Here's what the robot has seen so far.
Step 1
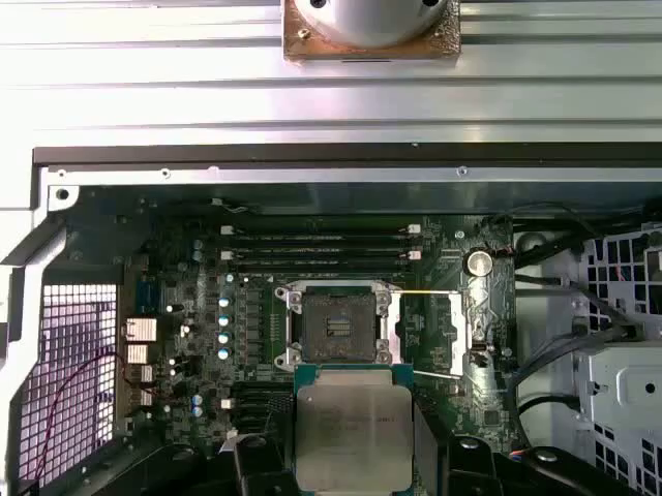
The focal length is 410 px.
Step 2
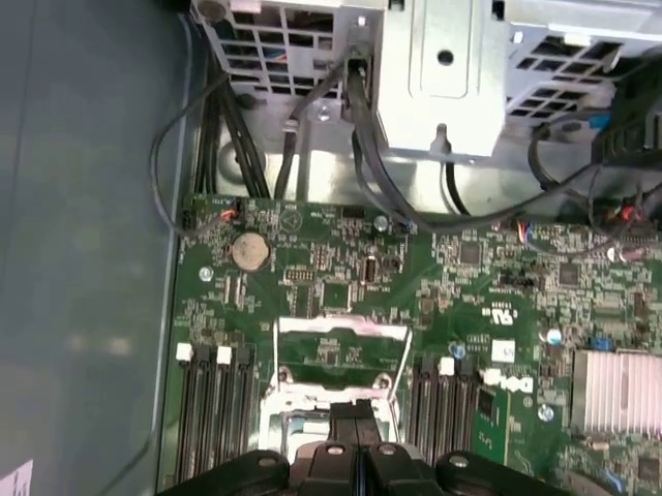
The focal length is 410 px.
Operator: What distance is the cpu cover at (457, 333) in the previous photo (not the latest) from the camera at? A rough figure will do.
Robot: 29 centimetres
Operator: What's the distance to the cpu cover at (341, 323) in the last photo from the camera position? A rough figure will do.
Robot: 23 centimetres
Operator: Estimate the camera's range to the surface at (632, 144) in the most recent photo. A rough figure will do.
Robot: 17 centimetres
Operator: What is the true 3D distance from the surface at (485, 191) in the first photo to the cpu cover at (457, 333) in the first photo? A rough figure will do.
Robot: 10 centimetres
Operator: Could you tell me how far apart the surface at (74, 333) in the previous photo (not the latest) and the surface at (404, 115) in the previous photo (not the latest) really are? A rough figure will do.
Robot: 30 centimetres
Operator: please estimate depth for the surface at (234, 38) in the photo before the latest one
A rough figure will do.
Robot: 37 centimetres
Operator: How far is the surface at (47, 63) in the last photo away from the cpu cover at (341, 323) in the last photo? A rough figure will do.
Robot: 17 centimetres
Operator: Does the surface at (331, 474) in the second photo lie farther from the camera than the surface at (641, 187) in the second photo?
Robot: no
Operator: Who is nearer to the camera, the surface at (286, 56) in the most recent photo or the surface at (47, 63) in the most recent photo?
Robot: the surface at (47, 63) in the most recent photo
